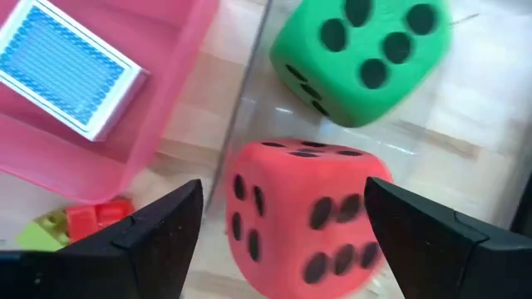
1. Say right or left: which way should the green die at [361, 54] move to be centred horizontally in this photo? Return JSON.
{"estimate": "left"}
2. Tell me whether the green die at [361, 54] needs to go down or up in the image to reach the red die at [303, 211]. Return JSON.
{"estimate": "down"}
